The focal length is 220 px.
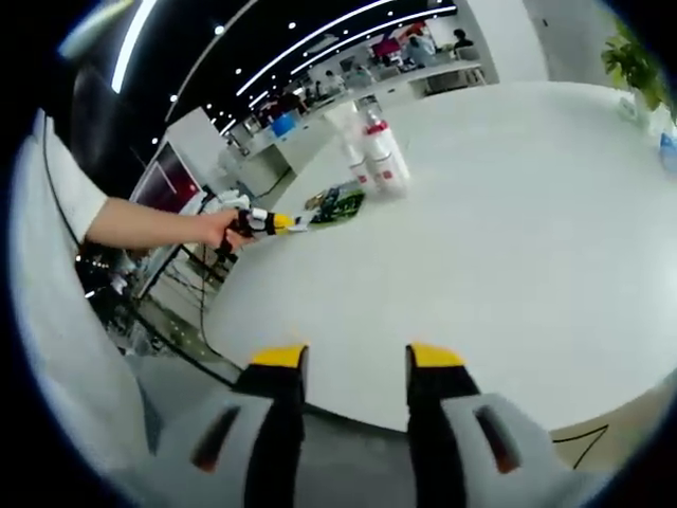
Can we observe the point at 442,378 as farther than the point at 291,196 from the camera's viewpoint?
No

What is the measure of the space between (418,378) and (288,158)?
323.8 centimetres

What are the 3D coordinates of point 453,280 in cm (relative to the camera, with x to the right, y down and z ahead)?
(11.1, 3.7, 22.9)

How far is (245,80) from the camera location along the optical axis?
3.673 meters

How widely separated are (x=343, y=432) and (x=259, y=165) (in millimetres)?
3845

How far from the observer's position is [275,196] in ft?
10.494

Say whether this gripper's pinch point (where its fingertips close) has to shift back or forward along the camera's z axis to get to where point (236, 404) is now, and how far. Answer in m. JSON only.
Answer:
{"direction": "back", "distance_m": 0.075}

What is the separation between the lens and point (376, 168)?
0.358 meters

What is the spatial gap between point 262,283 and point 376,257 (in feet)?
0.792

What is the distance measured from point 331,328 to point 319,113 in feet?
9.848

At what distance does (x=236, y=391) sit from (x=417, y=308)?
8.02 inches

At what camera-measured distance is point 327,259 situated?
0.360 m

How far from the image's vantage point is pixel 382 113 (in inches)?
36.09

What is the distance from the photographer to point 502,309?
0.581 ft

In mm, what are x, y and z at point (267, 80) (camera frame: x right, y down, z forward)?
(-2147, -4130, 4022)

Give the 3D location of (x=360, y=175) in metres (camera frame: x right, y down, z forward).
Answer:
(0.012, -0.129, 0.381)

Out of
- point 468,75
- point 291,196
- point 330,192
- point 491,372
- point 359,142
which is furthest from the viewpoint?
point 468,75

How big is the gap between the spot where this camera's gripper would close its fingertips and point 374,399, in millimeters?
108

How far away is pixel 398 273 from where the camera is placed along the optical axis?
274 mm

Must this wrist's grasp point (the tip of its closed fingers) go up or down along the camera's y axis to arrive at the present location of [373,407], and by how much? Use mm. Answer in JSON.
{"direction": "down", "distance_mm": 101}

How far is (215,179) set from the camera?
11.947ft

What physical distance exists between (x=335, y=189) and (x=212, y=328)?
44.1cm

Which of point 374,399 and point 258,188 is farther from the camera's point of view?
point 258,188

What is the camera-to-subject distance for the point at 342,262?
0.339m

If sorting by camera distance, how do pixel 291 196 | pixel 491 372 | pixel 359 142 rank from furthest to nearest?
1. pixel 291 196
2. pixel 359 142
3. pixel 491 372

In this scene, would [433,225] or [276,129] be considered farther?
[276,129]

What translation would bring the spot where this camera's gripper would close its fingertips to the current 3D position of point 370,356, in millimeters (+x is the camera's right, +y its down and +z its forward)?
(7, 61, 89)
